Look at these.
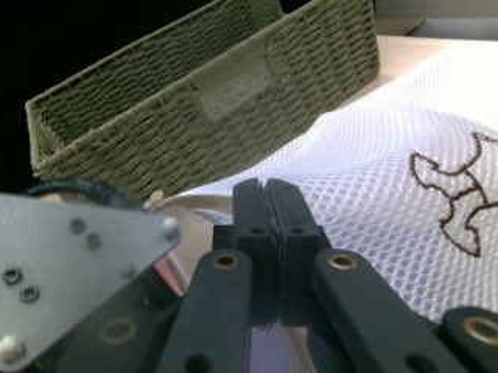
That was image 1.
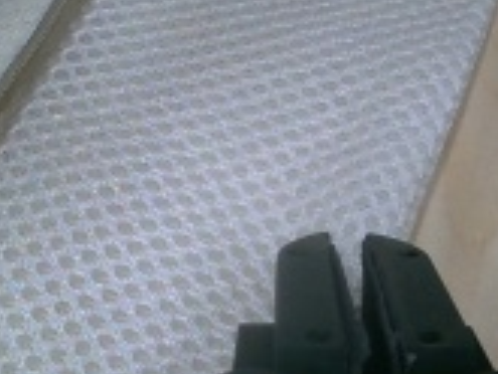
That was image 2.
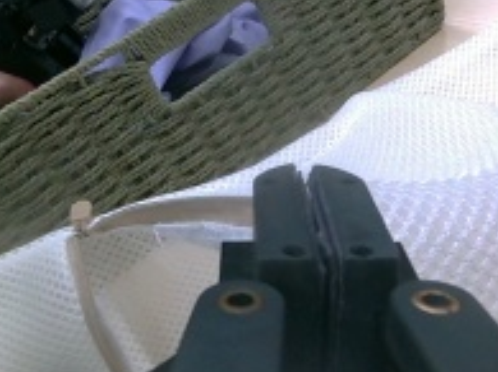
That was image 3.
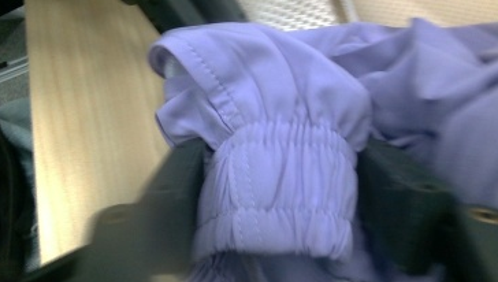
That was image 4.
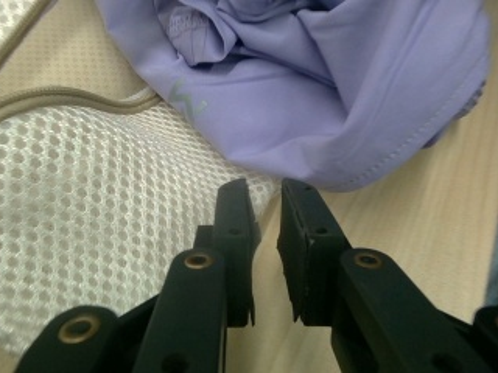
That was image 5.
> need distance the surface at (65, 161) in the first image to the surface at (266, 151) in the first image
In the real scene, the surface at (65, 161) in the first image and the surface at (266, 151) in the first image are separated by 19.7 centimeters, point to point.
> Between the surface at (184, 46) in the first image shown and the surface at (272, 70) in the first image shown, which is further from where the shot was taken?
In terms of distance to the camera, between the surface at (272, 70) in the first image shown and the surface at (184, 46) in the first image shown the larger belongs to the surface at (184, 46) in the first image shown.
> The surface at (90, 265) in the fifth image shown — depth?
The image puts the surface at (90, 265) in the fifth image shown at a depth of 9.0 centimeters.
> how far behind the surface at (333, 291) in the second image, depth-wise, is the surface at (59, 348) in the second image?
How much farther the surface at (59, 348) in the second image is than the surface at (333, 291) in the second image from the camera: 3.0 centimeters.
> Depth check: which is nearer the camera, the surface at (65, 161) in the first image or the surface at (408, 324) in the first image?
Looking at the surface at (65, 161) in the first image and the surface at (408, 324) in the first image, the camera sits closer to the surface at (408, 324) in the first image.
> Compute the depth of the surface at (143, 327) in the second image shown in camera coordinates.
The surface at (143, 327) in the second image shown is at a depth of 10.3 centimeters.
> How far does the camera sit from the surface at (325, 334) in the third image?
The range from the camera to the surface at (325, 334) in the third image is 8.6 centimeters.
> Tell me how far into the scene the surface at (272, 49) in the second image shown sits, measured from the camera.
The surface at (272, 49) in the second image shown sits 15.2 centimeters from the camera.
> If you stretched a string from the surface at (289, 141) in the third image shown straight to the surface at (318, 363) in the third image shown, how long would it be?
A string stretched from the surface at (289, 141) in the third image shown to the surface at (318, 363) in the third image shown would measure 29.2 centimeters.
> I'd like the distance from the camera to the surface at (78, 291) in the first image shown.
The camera depth at the surface at (78, 291) in the first image shown is 9.1 centimeters.
